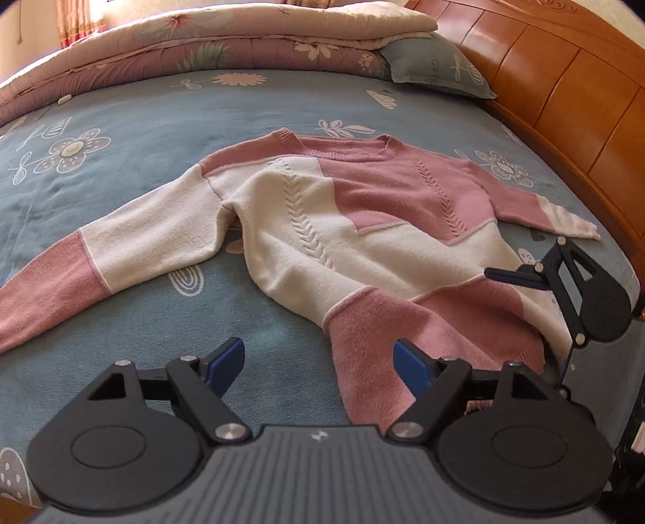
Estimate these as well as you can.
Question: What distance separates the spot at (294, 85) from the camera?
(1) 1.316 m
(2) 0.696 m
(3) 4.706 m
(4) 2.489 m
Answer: (2) 0.696 m

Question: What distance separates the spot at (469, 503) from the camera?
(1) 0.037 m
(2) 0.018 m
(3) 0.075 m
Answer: (1) 0.037 m

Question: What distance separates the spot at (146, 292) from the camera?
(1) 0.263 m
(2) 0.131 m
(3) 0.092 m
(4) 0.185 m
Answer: (1) 0.263 m

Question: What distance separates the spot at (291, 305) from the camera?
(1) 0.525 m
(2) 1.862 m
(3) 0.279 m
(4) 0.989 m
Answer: (3) 0.279 m

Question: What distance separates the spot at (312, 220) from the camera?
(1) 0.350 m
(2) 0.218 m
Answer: (1) 0.350 m

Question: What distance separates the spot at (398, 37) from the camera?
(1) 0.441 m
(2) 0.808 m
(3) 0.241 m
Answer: (2) 0.808 m

